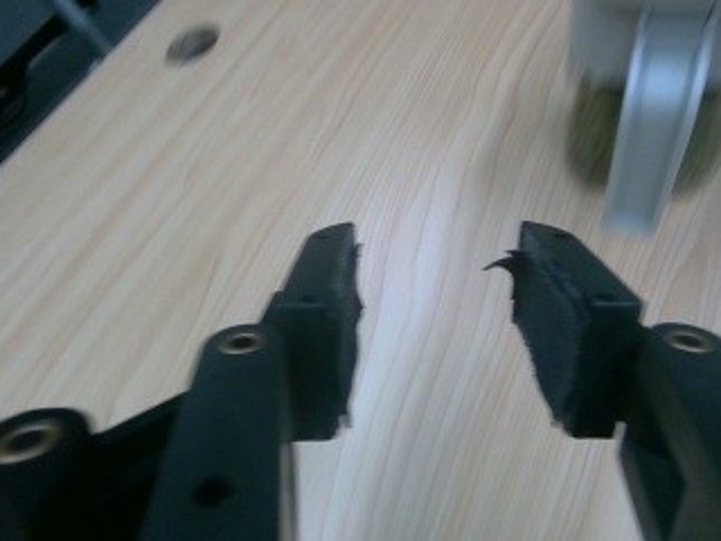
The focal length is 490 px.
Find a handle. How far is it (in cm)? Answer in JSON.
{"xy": [672, 37], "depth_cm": 14.8}
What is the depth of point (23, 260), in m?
0.330
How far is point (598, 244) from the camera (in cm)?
23.4
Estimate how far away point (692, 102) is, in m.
0.150
